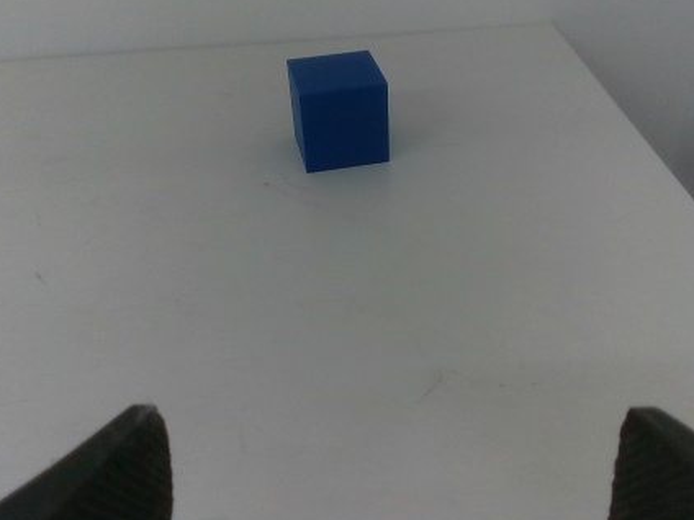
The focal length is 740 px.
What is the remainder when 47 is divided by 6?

5

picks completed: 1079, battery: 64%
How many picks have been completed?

1079 picks

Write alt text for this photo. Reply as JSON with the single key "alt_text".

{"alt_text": "A plain blue cube on a white surface, with two dark gripper fingers at the bottom corners."}

If you measured from the camera, would the blue cube at pixel <341, 110> or pixel <185, 293> be closer?

pixel <185, 293>

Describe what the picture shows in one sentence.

A solid blue cube sits on a lightly scuffed white surface, with the dark tips of a gripper visible at the lower left and lower right.

